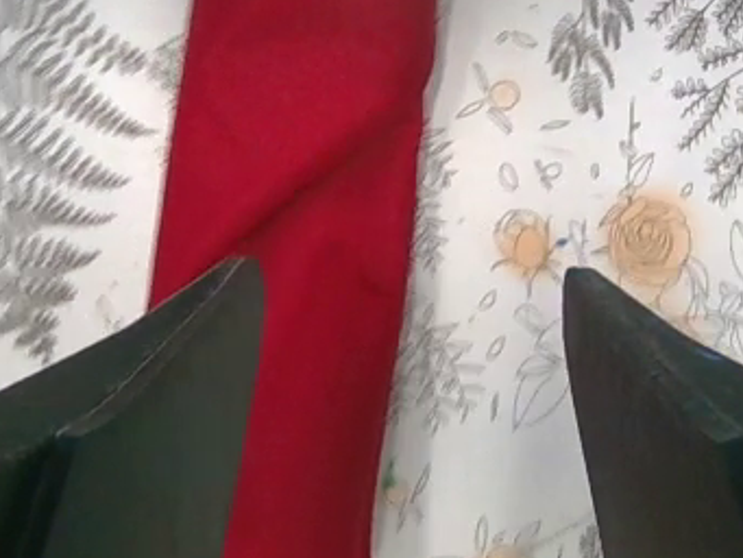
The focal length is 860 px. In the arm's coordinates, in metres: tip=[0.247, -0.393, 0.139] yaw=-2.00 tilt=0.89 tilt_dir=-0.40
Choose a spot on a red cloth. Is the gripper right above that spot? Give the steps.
Red cloth: at (310, 51)
Where the gripper would land: (429, 240)
Gap right in the image ≈ -0.034 m
Gap up in the image ≈ 0.055 m
Image right, in the arm's axes = (cos(yaw), sin(yaw)) = (cos(-2.00), sin(-2.00)) = (-0.416, -0.909)
Image up, in the arm's axes = (-sin(yaw), cos(yaw)) = (0.909, -0.416)
Move = gap right × image right + gap up × image up = -0.034 × (-0.416, -0.909) + 0.055 × (0.909, -0.416) = (0.064, 0.008) m
Target = tip + move = (0.247, -0.393) + (0.064, 0.008) = (0.311, -0.385) m
Length of the move = √(0.064² + 0.008²) = 0.064 m
Lined up (within 0.02 m)? 0.064 ≥ 0.02, so no
